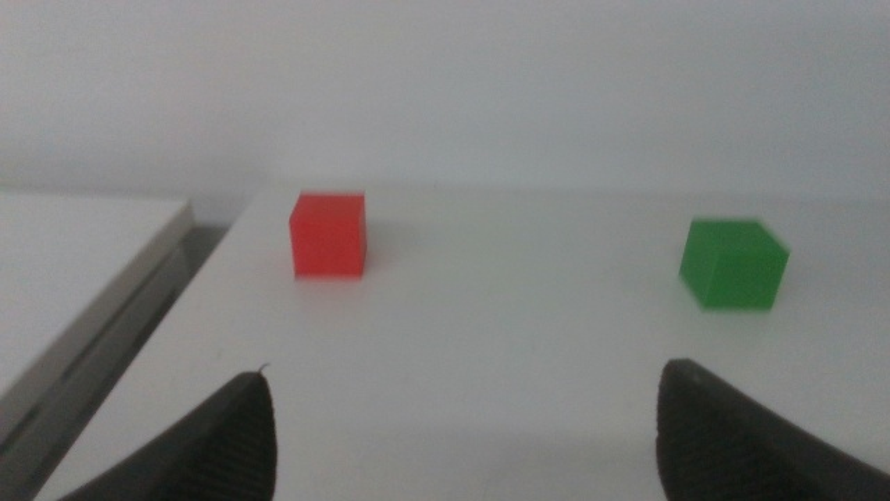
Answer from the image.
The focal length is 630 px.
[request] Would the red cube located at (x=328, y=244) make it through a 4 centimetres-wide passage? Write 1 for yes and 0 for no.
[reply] 0
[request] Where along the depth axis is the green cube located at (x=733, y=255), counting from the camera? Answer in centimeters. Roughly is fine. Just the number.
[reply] 45
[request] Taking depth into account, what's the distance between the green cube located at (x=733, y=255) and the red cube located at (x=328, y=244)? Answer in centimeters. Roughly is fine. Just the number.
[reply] 29
